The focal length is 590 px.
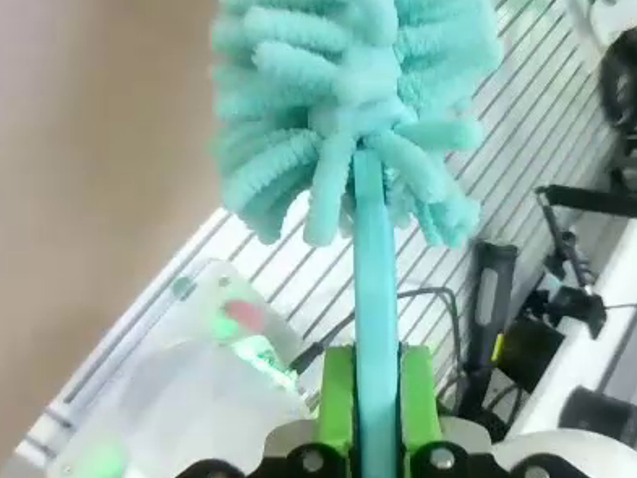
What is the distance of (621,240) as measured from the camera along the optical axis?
766 mm

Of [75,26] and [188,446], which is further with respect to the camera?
[188,446]

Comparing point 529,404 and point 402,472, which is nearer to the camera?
point 402,472

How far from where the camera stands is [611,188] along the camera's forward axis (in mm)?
881

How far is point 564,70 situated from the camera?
0.757 m

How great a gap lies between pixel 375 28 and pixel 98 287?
23.0cm

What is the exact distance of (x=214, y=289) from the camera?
49.3 centimetres

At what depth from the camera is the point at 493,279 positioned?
70.0 cm

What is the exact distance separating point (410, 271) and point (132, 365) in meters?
0.315

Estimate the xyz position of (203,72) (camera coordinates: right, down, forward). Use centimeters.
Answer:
(-6.4, -9.1, 30.9)

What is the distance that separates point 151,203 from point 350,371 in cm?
20.7

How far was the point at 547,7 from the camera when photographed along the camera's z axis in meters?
0.711

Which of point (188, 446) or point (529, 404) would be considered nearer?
point (188, 446)

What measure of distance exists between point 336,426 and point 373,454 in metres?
0.013

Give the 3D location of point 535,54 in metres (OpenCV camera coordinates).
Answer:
(0.284, -0.246, 0.714)

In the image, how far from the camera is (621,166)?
882mm

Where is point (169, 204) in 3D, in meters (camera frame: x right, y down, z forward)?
(-0.081, -0.018, 0.313)

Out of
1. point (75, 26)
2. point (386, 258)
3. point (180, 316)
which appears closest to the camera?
point (386, 258)

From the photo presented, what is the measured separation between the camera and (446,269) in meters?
0.673

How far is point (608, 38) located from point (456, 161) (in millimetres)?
373

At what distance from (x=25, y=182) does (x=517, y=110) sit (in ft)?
2.015

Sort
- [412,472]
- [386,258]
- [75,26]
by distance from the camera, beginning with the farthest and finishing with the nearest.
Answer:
[75,26] → [386,258] → [412,472]

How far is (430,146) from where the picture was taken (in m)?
0.130
